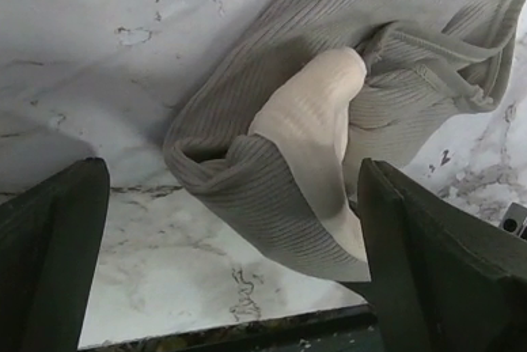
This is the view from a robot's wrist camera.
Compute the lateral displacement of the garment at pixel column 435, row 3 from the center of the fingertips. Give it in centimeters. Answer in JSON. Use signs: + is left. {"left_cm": -6.7}
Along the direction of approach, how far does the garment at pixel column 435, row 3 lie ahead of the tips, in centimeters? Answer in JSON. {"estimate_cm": 5.9}
